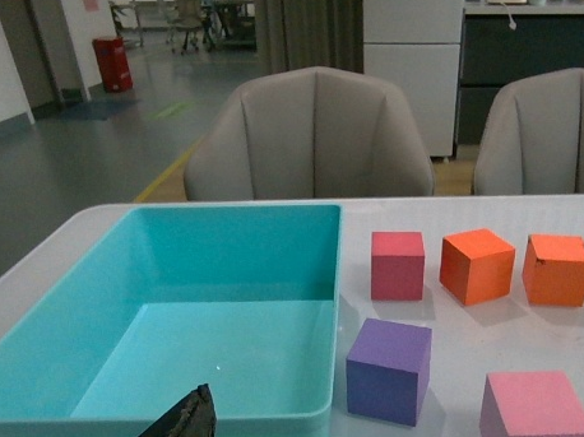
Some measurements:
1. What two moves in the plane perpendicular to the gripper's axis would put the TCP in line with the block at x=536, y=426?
right by 10.7 cm, down by 18.7 cm
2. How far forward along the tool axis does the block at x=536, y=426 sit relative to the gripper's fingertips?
16.4 cm
